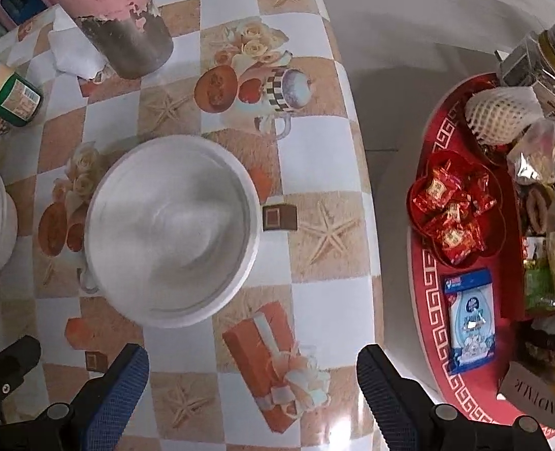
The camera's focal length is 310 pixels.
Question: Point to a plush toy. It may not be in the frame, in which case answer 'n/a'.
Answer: n/a

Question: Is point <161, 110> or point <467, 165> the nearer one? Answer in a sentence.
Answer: Checking point <161, 110> against point <467, 165>, the one with less depth is point <161, 110>.

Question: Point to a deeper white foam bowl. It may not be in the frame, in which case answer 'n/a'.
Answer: <173, 231>

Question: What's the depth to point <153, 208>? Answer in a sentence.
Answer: Looking through the camera, point <153, 208> is about 23.9 cm away.

